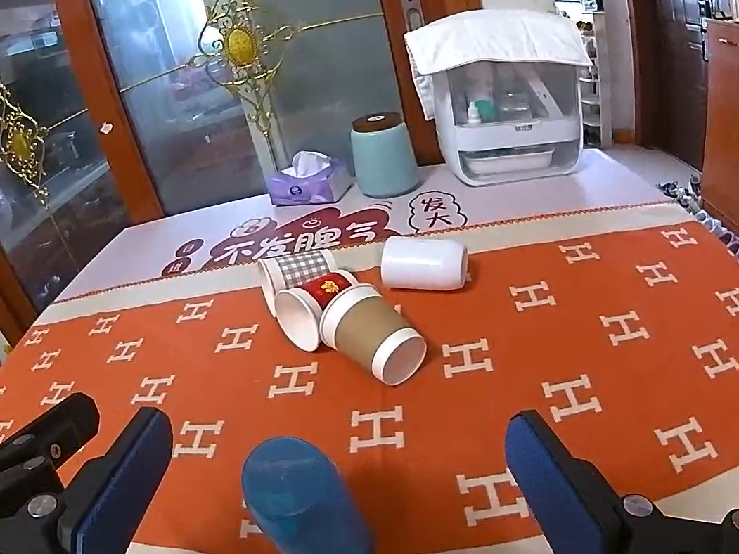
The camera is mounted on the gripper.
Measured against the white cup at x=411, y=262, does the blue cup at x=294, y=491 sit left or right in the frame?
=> left
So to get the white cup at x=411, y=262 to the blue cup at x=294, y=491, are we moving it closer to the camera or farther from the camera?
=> closer
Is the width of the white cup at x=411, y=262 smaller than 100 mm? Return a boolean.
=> true
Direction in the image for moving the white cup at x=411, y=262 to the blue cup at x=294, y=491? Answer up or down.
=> down
